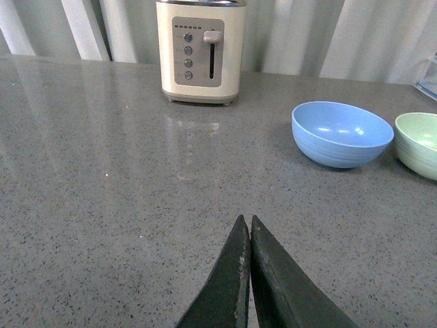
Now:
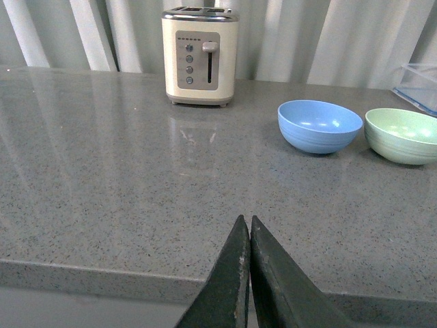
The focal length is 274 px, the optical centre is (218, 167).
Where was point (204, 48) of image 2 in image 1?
[205, 38]
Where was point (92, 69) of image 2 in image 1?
[82, 58]
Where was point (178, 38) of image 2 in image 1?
[175, 26]
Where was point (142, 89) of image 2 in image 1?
[136, 83]
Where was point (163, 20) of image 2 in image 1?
[158, 4]
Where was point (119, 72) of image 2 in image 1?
[111, 61]
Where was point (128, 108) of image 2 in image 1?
[119, 105]
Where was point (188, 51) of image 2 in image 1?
[187, 41]
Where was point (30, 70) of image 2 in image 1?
[13, 58]
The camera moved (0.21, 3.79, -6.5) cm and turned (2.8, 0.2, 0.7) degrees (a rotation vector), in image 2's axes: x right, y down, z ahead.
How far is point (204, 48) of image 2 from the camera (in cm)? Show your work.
Same point in image 1: (205, 38)
Lens distortion: small
With the camera's turn undone = (205, 38) rotated by (-2.8, -0.2, -0.7) degrees = (203, 54)
Shift in y = 54 - 48 = 6 px, too small to triangulate
Depth by eye: about 50.0 cm
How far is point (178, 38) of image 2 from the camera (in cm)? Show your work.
Same point in image 1: (175, 26)
Lens distortion: small
With the camera's turn undone = (175, 26) rotated by (-2.8, -0.2, -0.7) degrees = (173, 43)
Shift in x = 173 - 178 = -5 px, too small to triangulate
Depth by eye: about 50.5 cm
